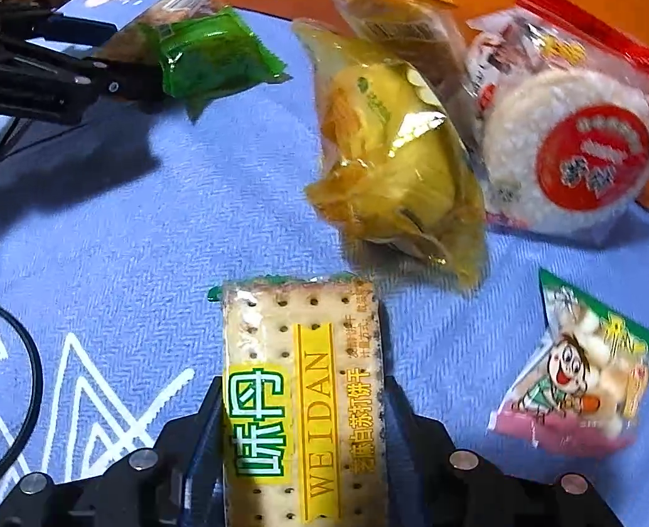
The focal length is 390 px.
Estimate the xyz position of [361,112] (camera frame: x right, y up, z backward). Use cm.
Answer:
(1.3, 5.0, -12.2)

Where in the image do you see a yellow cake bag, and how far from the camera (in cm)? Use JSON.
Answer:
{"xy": [390, 157], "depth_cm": 11.5}

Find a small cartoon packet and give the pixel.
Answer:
(579, 376)

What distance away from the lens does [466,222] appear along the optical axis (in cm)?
12.4

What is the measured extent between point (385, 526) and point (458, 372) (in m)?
0.061

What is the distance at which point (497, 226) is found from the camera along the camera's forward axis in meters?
0.155

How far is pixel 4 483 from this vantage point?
9.8cm

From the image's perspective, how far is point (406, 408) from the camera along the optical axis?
98 mm

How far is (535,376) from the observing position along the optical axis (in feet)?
0.407

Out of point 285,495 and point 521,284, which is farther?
point 521,284

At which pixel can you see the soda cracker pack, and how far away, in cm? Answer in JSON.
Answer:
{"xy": [304, 413], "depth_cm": 10.3}

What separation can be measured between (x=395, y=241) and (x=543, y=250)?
0.250 ft

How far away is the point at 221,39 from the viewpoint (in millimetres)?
158

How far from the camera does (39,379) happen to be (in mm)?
120

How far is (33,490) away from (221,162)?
14.4cm

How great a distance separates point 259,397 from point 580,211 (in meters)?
0.141

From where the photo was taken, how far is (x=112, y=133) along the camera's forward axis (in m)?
0.171

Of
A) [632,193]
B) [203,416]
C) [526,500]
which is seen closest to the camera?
[526,500]

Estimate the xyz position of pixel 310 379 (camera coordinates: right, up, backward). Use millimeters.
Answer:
(-4, -33, -107)

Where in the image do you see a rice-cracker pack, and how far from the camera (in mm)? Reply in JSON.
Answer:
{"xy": [574, 143], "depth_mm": 112}

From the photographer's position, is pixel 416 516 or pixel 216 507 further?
pixel 216 507
